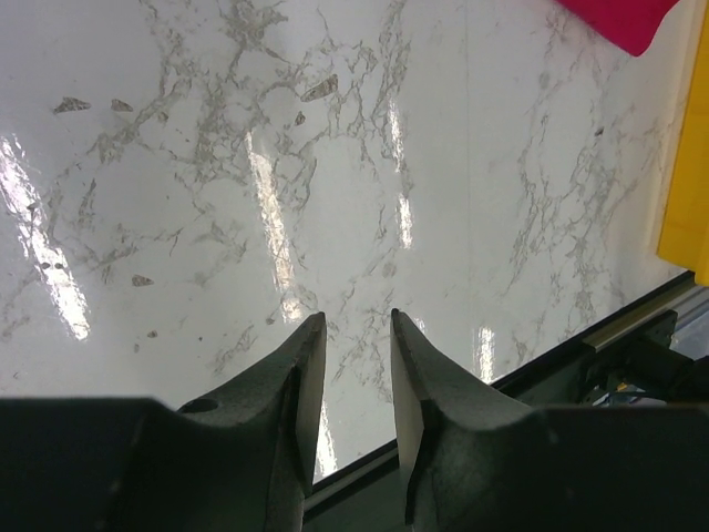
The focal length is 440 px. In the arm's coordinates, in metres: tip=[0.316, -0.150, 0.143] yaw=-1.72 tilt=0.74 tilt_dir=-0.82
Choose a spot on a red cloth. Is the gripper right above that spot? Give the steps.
Red cloth: at (628, 22)
Where the gripper would land: (248, 236)
Error right in the picture ≈ 0.326 m
Error up in the picture ≈ 0.143 m
Picture right, in the arm's axes = (cos(yaw), sin(yaw)) = (cos(-1.72), sin(-1.72)) = (-0.149, -0.989)
Picture up, in the arm's axes = (-sin(yaw), cos(yaw)) = (0.989, -0.149)
Move = error right × picture right + error up × picture up = 0.326 × (-0.149, -0.989) + 0.143 × (0.989, -0.149) = (0.093, -0.344) m
Goal = tip + move = (0.316, -0.150) + (0.093, -0.344) = (0.409, -0.494) m
Length of the move = √(0.093² + (-0.344)²) = 0.356 m
Lined up (within 0.02 m)? 0.356 ≥ 0.02, so no
